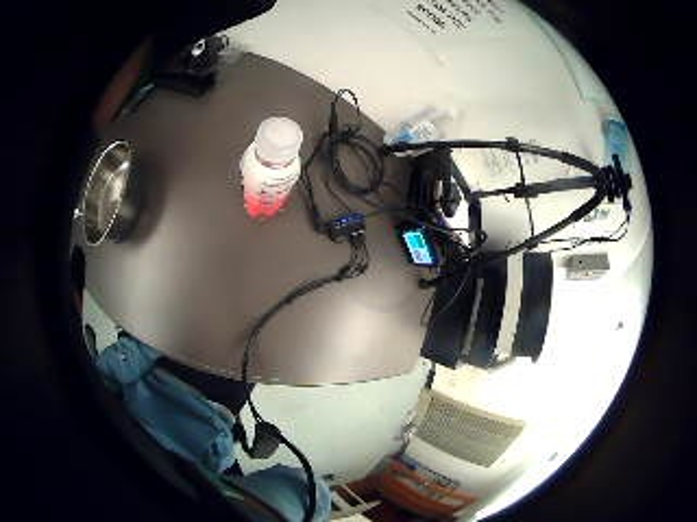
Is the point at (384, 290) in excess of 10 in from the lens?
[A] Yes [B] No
A
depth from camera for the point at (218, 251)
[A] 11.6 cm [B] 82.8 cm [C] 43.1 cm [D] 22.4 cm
D
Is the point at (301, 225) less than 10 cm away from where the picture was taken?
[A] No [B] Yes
A
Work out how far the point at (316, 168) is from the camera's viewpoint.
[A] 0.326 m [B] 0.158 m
A
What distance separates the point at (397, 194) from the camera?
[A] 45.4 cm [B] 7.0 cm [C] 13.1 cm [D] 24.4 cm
A
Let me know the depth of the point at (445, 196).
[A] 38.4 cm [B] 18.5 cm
A
